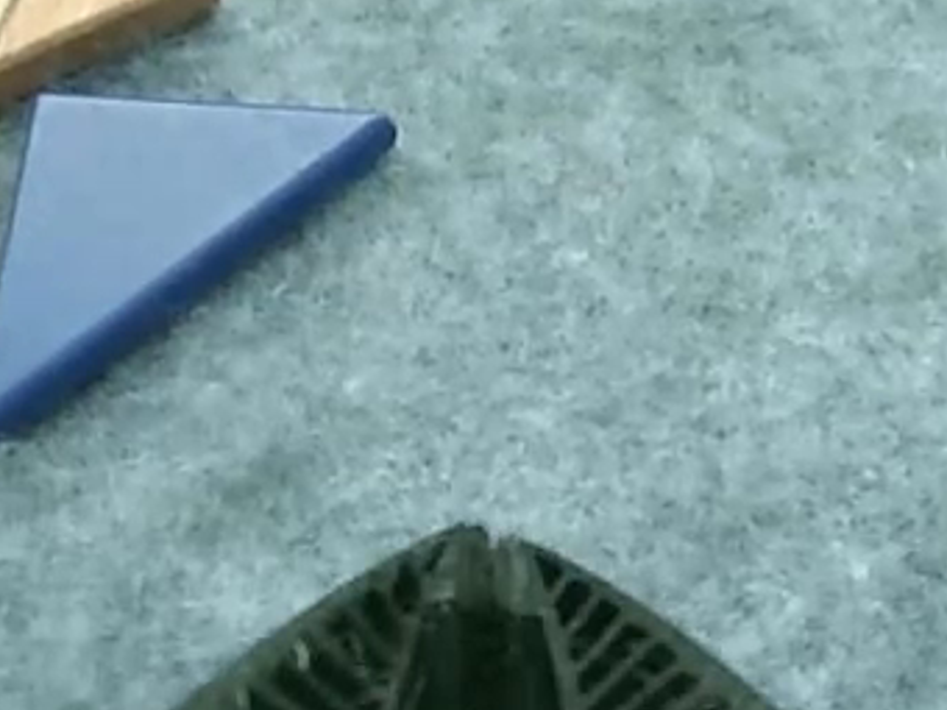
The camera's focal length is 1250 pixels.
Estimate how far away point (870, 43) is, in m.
0.188
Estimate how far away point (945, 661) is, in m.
0.154
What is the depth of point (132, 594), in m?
0.153
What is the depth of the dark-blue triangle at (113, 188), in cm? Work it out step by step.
Physical size ≈ 3.5 cm
Endpoints: (41, 95), (200, 299)
Size in the image = √((200 - 41)² + (299 - 95)²) = 259 px
Depth = focal length × physical size / size in the image = 1250 × 3.5 / 259 = 16.9 cm
